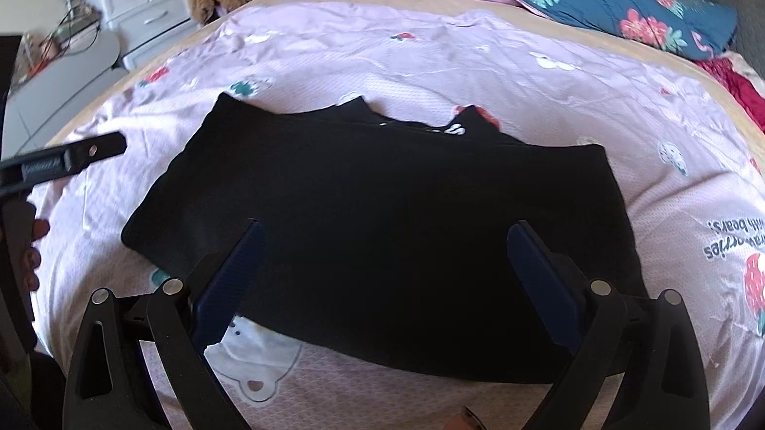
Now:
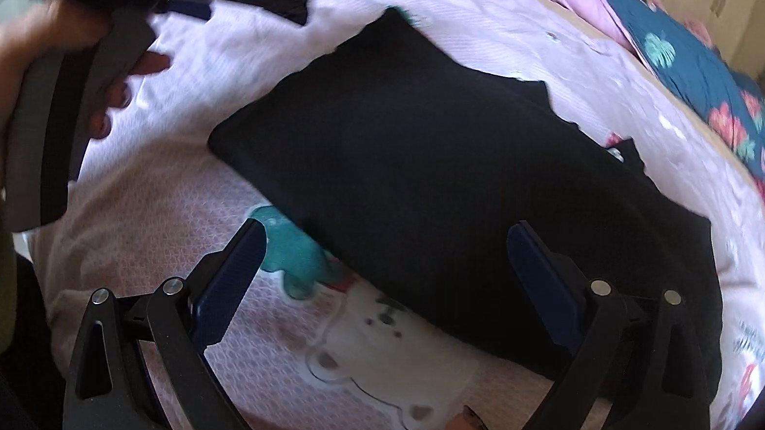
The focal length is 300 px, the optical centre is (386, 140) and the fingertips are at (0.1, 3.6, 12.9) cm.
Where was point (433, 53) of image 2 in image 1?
[260, 116]
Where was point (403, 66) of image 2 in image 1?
[237, 139]
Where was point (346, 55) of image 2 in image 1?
[194, 149]
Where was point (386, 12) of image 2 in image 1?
[219, 98]
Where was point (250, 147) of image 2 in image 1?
[157, 234]
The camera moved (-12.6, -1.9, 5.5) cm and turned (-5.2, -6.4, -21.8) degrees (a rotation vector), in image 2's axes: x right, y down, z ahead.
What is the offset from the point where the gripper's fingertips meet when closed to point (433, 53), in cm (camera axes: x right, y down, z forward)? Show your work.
Same point in image 1: (260, 116)
Lens distortion: too large to triangulate
Depth by eye ≈ 26.9 cm
Right of the camera ≈ 4.4 cm
Down from the camera ≈ -8.1 cm
Offset = (right, down, depth) - fingertips = (4.4, -8.1, 26.9) - (0.1, 3.6, 12.9) = (4.3, -11.7, 14.0) cm
Is that point where the fingertips would close? no
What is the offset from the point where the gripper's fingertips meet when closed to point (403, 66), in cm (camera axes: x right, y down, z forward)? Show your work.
Same point in image 1: (237, 139)
Lens distortion: too large to triangulate
Depth by eye ≈ 25.3 cm
Right of the camera ≈ 1.5 cm
Down from the camera ≈ -6.4 cm
Offset = (right, down, depth) - fingertips = (1.5, -6.4, 25.3) - (0.1, 3.6, 12.9) = (1.4, -10.0, 12.4) cm
Is that point where the fingertips would close? no
